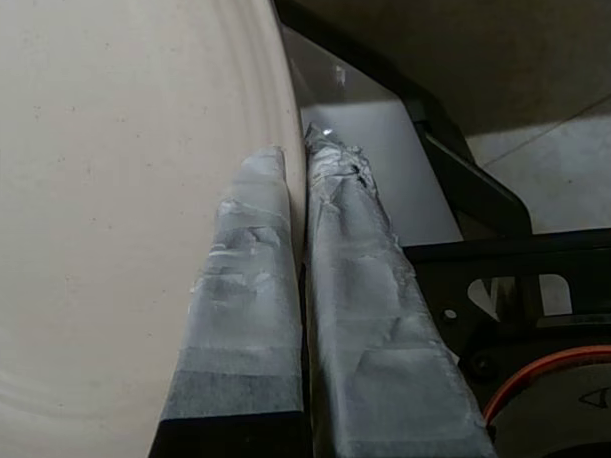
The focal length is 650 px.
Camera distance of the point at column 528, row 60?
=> approx. 71.5 cm
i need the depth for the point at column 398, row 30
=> approx. 75.0 cm
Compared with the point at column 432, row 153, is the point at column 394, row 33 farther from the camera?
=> yes
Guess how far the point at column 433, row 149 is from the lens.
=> approx. 58.2 cm
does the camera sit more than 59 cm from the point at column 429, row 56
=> yes
